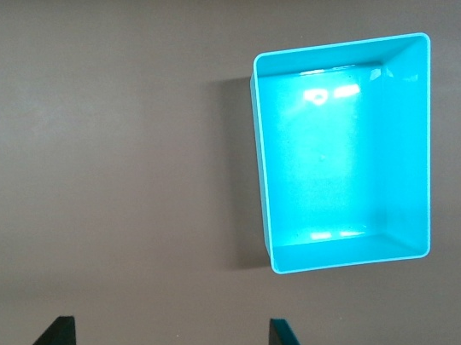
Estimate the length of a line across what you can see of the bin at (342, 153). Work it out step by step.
True size ~ 32.4 cm
Opposite edges: (338, 43), (358, 264)
Size in pixels = sqrt((358 - 338)**2 + (264 - 43)**2) = 222 px
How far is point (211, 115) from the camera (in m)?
0.565
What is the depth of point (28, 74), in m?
0.556
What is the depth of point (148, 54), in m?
0.549
